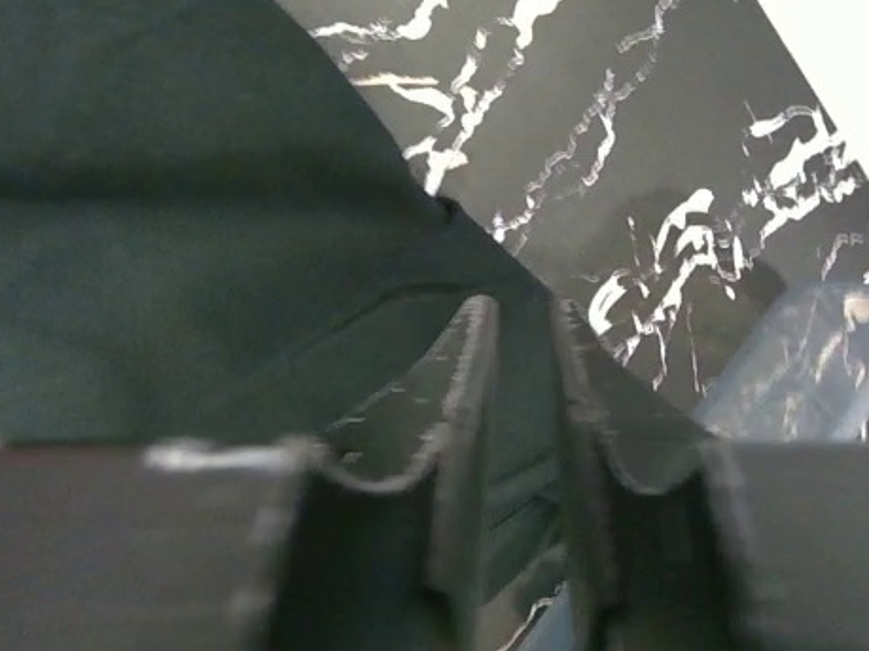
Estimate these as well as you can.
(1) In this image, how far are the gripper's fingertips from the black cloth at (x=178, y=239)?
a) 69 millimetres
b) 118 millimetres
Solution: b) 118 millimetres
